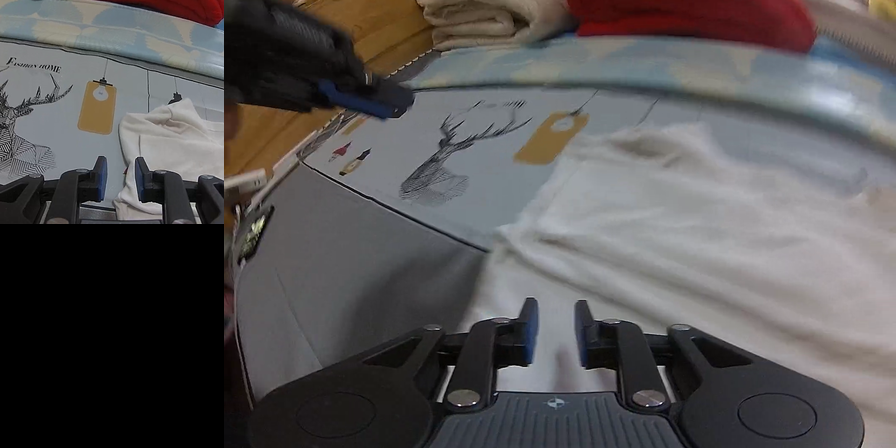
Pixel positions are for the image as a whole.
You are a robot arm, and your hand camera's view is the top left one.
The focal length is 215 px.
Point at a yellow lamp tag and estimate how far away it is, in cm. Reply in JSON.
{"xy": [97, 107], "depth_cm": 38.5}
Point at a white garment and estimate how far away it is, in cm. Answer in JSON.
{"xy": [214, 162], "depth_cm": 35.1}
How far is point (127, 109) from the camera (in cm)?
40.1
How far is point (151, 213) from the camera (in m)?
0.282
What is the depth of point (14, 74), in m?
0.385
